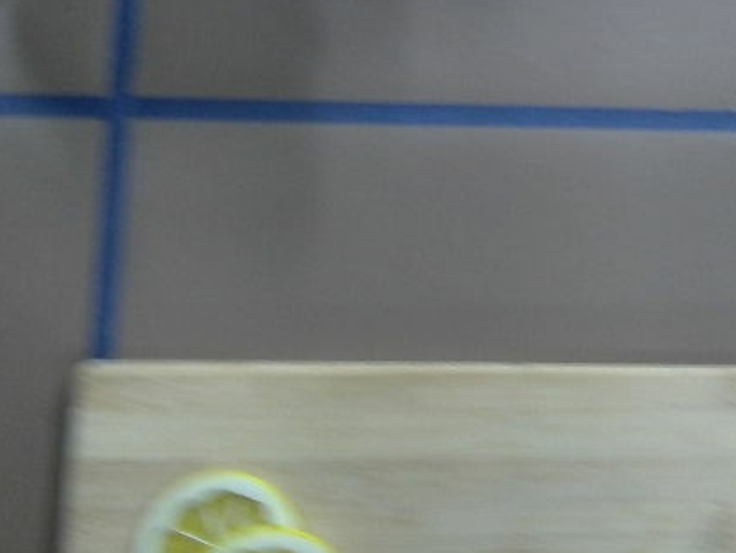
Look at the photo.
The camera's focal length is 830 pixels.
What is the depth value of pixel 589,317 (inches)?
Around 13.9 in.
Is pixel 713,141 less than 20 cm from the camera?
no
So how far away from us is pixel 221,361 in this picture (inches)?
It's 13.8 in away.
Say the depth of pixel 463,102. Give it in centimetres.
Looks like 35.5 cm.
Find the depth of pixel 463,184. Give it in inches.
About 13.9 in from the camera.
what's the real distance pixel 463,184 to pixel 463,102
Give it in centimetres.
It comes to 3.6 cm.
